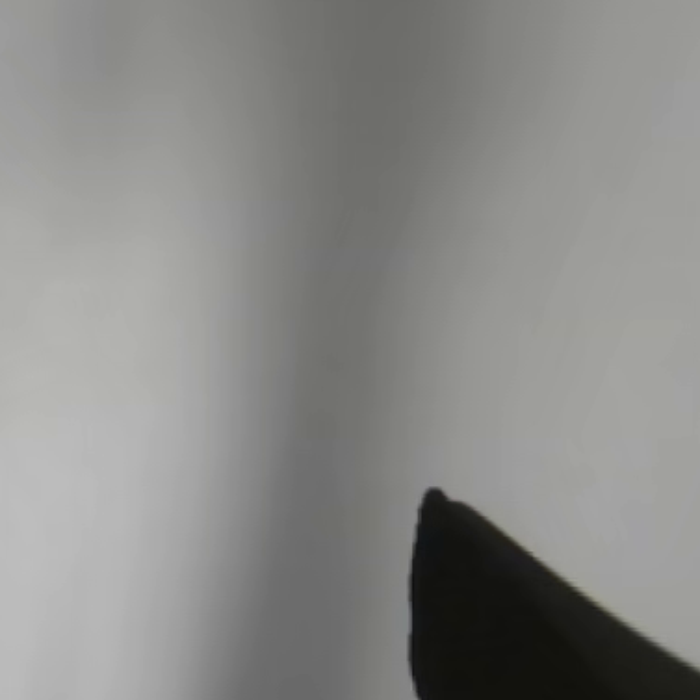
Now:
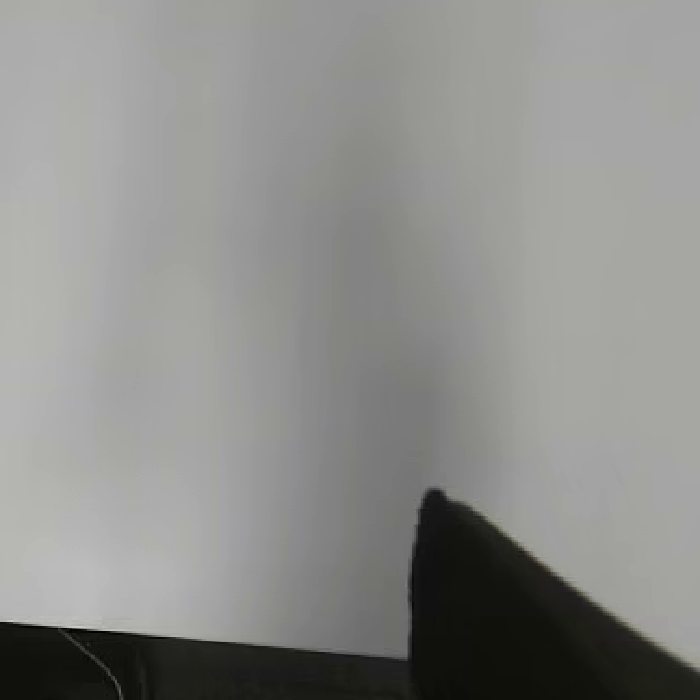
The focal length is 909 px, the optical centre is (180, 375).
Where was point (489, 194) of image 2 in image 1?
hidden
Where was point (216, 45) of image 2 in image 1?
[165, 460]
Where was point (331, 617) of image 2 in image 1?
out of view
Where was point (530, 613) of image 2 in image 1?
on the gripper
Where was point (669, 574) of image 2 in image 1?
out of view
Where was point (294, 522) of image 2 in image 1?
out of view
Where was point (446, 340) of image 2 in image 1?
out of view
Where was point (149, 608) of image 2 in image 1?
out of view
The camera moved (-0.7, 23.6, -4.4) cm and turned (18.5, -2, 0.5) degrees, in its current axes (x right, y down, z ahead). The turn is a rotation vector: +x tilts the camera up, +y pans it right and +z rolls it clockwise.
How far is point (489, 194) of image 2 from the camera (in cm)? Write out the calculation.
In image 1: hidden, so can't triangulate
Depth ≈ 31.5 cm
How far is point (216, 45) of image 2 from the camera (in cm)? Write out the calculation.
In image 1: (165, 460)
Lens distortion: small
With the camera's turn undone = (165, 460) rotated by (-18.5, 2, -0.5) degrees = (199, 777)
Parallax in y = 777 - 45 = 732 px
Pixels from centre = 777 - 375 = 402 px
Depth = (focal length * move down - pixels from centre * move ahead) / parallax = (909 * 23.6 - 402 * (-4.4)) / 732 = (21452.4 - (-1768.8)) / 732 = 23221.2 / 732 = 31.7 cm
